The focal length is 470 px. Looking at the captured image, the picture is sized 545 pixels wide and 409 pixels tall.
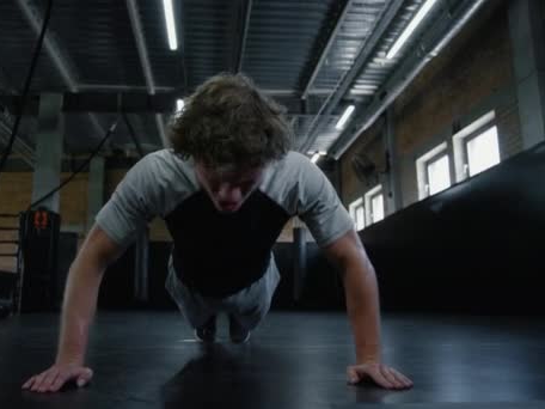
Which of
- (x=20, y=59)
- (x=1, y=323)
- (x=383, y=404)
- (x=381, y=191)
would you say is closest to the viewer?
(x=383, y=404)

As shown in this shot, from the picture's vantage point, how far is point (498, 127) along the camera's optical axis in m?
5.08

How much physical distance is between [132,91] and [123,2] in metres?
2.23

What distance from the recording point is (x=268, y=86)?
7030 millimetres

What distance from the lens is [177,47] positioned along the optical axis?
18.8ft

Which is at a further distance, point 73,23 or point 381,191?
point 381,191

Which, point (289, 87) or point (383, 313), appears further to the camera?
point (289, 87)

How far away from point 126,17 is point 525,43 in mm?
4065

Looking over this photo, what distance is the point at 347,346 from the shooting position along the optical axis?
6.68 feet

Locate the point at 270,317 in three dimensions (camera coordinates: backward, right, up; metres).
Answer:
(-4.86, -0.02, -1.16)

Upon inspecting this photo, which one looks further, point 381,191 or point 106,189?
point 106,189

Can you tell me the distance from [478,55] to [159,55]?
3822mm

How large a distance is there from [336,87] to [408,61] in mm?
1210

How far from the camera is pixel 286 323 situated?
12.5ft

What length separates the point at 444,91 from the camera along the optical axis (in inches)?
246

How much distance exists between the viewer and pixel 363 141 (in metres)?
9.13

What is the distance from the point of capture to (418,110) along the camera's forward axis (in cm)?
691

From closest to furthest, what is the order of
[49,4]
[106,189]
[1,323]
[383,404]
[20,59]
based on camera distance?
[383,404] → [49,4] → [1,323] → [20,59] → [106,189]

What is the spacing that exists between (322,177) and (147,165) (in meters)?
0.48

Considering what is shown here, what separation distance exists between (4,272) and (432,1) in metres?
5.29

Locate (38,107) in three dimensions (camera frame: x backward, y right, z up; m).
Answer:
(-7.21, -3.67, 1.53)

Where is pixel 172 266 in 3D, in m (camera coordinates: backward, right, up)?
(-1.79, -0.38, -0.24)

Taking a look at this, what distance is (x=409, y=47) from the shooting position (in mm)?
6136
